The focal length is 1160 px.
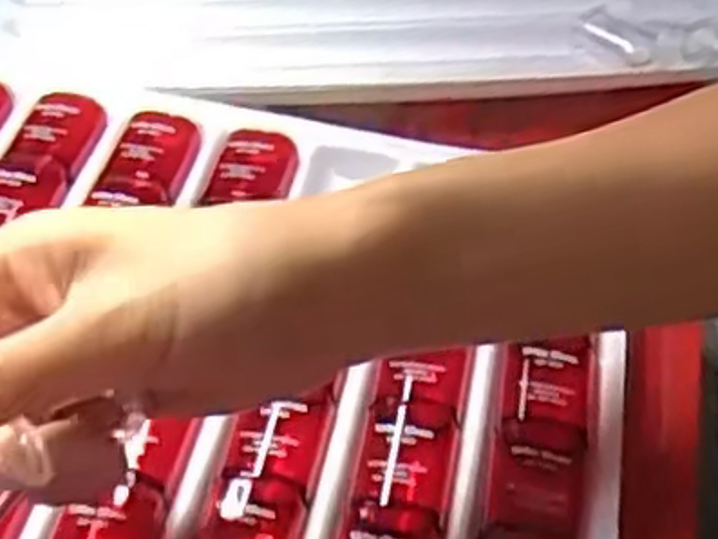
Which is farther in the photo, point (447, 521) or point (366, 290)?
point (447, 521)

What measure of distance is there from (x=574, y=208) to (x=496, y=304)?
3.4 centimetres

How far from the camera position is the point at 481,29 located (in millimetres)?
540

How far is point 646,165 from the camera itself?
33.1 centimetres

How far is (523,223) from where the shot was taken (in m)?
0.313

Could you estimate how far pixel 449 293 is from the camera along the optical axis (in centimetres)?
31.4

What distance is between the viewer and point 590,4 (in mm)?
544

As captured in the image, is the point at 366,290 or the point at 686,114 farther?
the point at 686,114

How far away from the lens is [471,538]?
1.186 feet

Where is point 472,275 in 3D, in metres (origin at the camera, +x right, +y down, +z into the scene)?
(0.031, 0.002, 0.314)

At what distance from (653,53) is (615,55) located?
0.055 ft

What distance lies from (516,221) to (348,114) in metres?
0.248

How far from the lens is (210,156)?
0.466 meters

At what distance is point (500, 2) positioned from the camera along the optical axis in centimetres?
55.5

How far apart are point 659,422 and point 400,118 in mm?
199

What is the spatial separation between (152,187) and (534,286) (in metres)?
0.181

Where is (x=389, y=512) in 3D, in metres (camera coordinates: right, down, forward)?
(0.009, 0.075, 0.358)

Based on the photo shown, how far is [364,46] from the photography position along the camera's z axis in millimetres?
532

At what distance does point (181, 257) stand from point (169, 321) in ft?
0.060

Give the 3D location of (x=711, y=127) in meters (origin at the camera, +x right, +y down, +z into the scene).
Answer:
(0.104, -0.042, 0.345)
